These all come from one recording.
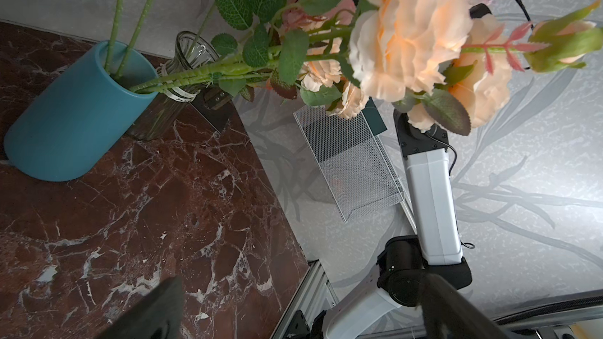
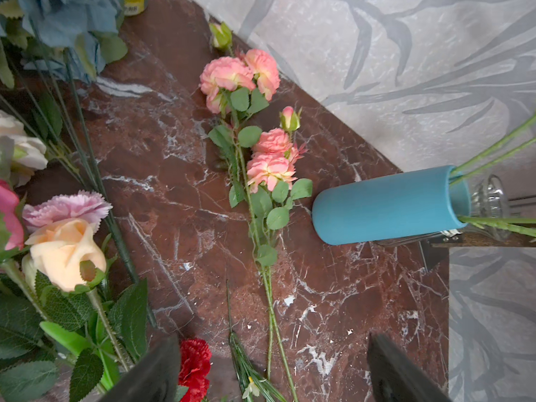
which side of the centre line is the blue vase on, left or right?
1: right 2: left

1: right

